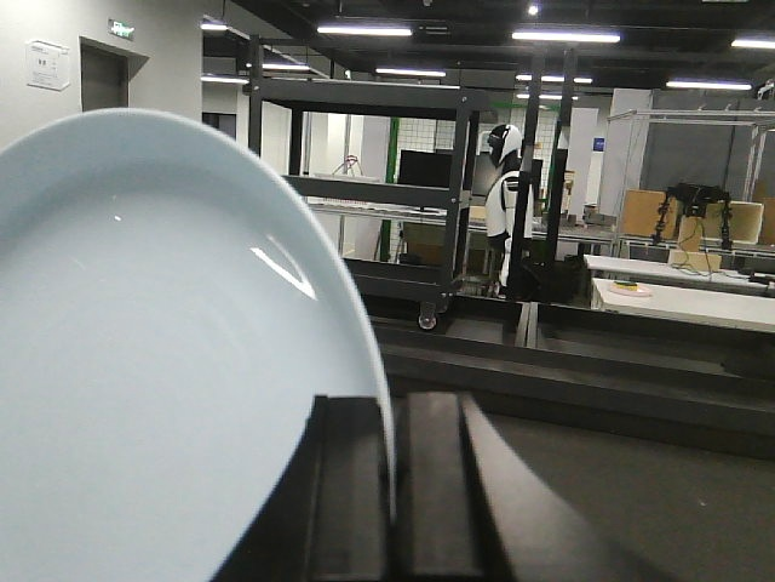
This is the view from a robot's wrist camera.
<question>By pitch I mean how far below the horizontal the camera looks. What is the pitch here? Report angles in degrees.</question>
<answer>10</answer>
